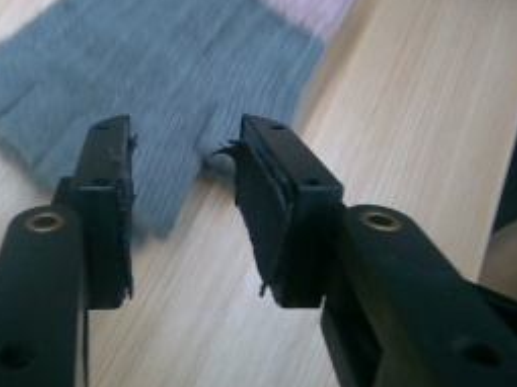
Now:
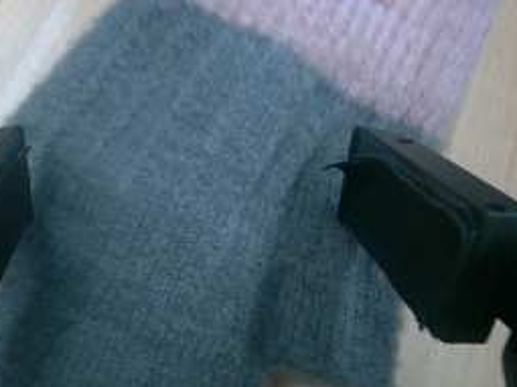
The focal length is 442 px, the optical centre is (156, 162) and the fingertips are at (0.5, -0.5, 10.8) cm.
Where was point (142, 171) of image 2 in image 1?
[137, 31]
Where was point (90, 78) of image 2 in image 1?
out of view
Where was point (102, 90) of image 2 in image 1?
out of view
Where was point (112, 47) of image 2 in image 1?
out of view
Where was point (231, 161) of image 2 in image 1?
[191, 31]
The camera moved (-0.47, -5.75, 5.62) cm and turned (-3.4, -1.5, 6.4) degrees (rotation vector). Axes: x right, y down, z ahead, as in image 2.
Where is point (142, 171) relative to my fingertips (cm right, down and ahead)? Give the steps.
In image 1: (137, 31)
Lens distortion: small
With the camera's turn undone = (137, 31) rotated by (3.4, 1.5, -6.4) degrees = (132, 5)
Shift in y = 5 − 171 = -166 px
Pixels from centre = 5 − 162 = -157 px
Depth = (focal length × move down − pixels from centre × move ahead) / shift = (442 × (-5.75) − (-157) × 5.62) / (-166) = (-2541.5 − (-882.34)) / (-166) = -1659.16 / (-166) = 10.0 cm
Right of the camera = (x − centre x) × depth / focal length = (142 − 156) × 10.0 / 442 = -0.3 cm
Down from the camera = (y − centre y) × depth / focal length = (171 − 162) × 10.0 / 442 = 0.2 cm
From the fingertips = (right, down, depth) − fingertips = (-0.3, 0.2, 10.0) − (0.5, -0.5, 10.8) = (-0.8, 0.7, -0.8) cm
Between the fingers? yes
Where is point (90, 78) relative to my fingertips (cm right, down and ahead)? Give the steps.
In image 1: out of view, so can't triangulate
Depth ≈ 11.4 cm
Right of the camera = (x − centre x) × depth / focal length = (90 − 156) × 11.4 / 442 = -1.7 cm
Down from the camera = (y − centre y) × depth / focal length = (78 − 162) × 11.4 / 442 = -2.2 cm
From the fingertips = (right, down, depth) − fingertips = (-1.7, -2.2, 11.4) − (0.5, -0.5, 10.8) = (-2.2, -1.7, 0.6) cm
Between the fingers? maybe
